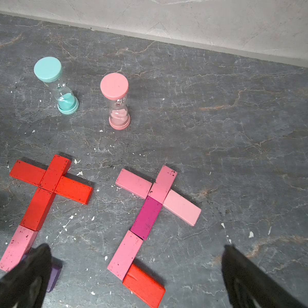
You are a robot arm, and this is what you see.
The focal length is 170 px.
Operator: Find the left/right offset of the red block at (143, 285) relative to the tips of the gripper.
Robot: Right: 0.6 cm.
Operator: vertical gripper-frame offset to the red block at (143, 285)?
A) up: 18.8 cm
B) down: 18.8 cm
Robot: B
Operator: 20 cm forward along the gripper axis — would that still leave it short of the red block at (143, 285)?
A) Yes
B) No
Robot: B
